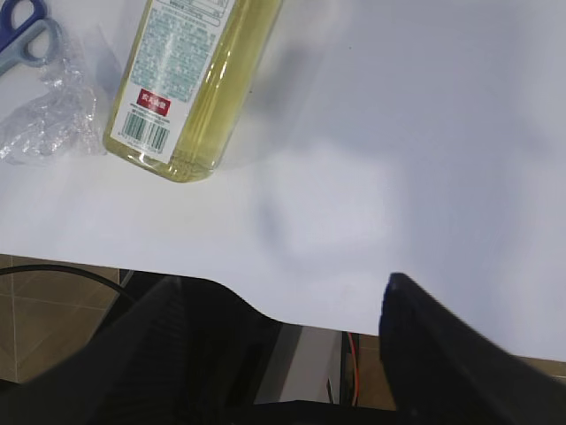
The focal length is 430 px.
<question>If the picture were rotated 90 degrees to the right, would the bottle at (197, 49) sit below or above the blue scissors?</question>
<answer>Below</answer>
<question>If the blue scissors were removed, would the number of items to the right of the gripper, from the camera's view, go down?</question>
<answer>No</answer>
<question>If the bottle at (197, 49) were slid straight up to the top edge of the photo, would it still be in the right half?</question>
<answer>No</answer>
